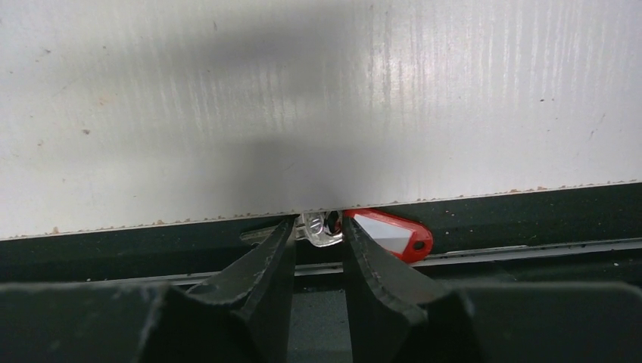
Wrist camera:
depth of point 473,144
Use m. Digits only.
0.124
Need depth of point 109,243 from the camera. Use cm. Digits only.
15.4
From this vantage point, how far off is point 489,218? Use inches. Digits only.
5.6
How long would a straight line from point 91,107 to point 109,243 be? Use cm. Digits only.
6.7
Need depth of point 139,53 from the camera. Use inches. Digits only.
4.5
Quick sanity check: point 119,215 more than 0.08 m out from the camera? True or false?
True
